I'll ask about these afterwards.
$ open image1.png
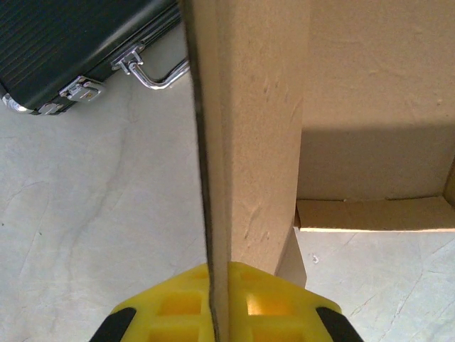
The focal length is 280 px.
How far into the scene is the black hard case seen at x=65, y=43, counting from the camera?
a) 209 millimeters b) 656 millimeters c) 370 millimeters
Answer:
a
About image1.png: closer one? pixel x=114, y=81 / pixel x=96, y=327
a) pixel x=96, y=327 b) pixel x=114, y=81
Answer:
b
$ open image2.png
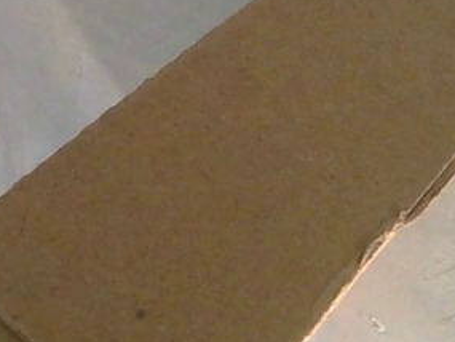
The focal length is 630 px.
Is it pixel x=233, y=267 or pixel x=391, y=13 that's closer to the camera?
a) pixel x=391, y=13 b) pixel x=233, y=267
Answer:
b
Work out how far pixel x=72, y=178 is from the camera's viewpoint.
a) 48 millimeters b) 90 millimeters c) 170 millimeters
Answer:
b
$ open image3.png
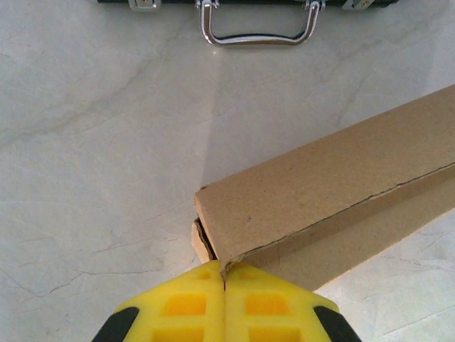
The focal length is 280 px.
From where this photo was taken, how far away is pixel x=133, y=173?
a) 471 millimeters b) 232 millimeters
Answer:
b
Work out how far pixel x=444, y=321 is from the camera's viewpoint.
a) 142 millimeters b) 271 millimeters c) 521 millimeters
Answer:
b
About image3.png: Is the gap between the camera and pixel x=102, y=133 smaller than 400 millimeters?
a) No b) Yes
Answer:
b
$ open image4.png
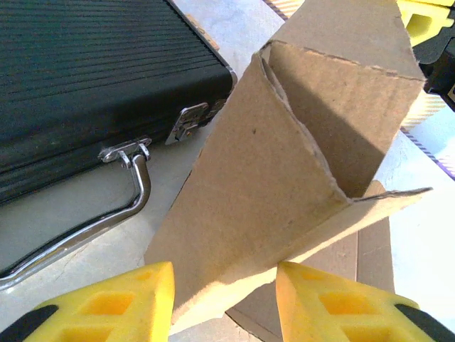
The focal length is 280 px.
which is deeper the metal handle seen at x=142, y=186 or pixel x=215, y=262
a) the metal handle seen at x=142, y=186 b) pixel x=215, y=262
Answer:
a
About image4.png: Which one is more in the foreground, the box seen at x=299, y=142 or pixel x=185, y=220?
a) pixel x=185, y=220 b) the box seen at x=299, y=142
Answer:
b
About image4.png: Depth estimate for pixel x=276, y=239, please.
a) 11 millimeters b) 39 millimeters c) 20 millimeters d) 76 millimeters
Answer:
d
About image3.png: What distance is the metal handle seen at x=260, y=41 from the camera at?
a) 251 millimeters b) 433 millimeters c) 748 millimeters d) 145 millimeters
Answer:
a
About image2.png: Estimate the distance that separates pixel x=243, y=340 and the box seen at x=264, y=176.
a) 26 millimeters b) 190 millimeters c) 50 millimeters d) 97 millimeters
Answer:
a
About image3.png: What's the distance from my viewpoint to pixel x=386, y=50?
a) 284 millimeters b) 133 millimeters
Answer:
a
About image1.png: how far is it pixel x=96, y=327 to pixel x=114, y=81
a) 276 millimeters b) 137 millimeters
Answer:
a
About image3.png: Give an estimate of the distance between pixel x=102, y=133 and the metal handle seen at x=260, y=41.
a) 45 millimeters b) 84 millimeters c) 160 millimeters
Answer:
c
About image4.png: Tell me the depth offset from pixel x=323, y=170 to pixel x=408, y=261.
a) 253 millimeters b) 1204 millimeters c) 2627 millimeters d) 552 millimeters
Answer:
a
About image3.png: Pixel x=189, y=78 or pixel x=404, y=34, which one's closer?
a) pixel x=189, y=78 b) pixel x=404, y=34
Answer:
a
